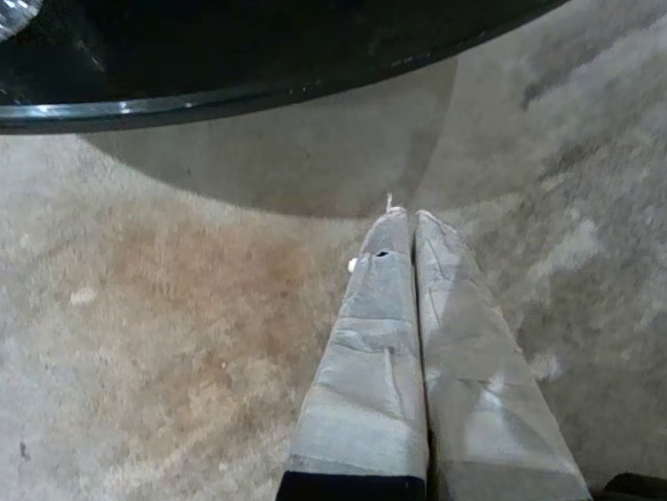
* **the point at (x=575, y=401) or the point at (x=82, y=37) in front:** the point at (x=82, y=37)
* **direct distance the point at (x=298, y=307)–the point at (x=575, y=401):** 33.2 cm
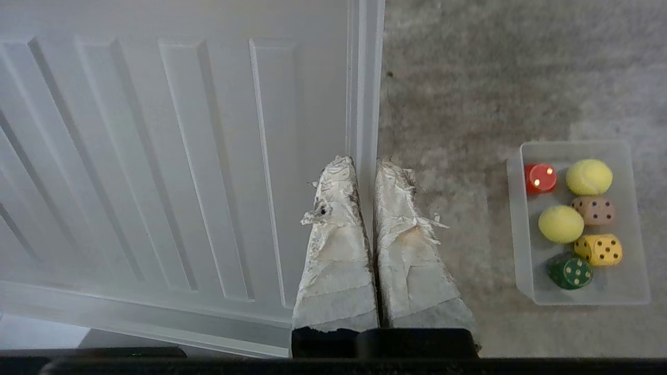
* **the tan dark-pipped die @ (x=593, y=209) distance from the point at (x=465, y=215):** 20.4 cm
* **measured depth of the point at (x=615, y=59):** 65.3 cm
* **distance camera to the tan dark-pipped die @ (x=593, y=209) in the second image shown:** 56.7 cm
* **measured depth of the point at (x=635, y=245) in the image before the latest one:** 68.5 cm
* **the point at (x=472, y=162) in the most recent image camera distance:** 64.3 cm
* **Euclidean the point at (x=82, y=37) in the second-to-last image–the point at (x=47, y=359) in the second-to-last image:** 48.2 cm
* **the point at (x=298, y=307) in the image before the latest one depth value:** 65.4 cm
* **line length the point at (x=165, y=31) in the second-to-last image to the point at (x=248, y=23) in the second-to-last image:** 3.5 cm
